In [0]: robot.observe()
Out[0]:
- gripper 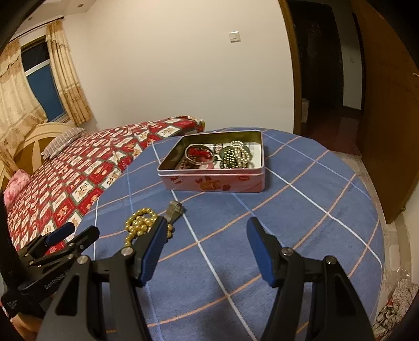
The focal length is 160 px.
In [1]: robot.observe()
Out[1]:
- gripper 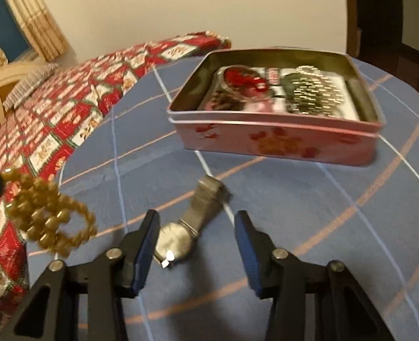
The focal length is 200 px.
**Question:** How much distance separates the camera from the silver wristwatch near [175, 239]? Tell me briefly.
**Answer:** Depth: 5.7 inches.

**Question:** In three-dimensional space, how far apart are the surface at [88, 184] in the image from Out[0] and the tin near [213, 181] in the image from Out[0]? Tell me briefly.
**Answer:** 16.2 inches or so.

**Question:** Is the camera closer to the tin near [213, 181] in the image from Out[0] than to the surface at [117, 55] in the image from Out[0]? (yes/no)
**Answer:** yes

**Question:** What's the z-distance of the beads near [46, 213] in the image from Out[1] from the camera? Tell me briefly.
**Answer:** Looks like 3.9 inches.

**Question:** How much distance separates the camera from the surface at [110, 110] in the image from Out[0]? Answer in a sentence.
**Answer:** It's roughly 78.1 inches from the lens.

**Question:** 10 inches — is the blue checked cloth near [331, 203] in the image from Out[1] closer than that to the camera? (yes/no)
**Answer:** yes

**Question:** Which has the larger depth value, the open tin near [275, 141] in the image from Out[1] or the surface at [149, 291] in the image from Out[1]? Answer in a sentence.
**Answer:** The open tin near [275, 141] in the image from Out[1] is further away.

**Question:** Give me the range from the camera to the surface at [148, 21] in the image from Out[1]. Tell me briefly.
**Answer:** 52.0 inches or so.

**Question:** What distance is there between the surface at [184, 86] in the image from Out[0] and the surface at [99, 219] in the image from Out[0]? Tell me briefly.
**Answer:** 60.1 inches

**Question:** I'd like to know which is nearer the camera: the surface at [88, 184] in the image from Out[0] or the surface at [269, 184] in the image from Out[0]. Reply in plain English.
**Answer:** The surface at [269, 184] in the image from Out[0], by the look of it.

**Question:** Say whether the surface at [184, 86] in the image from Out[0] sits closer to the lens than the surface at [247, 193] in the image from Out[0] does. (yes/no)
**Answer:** no

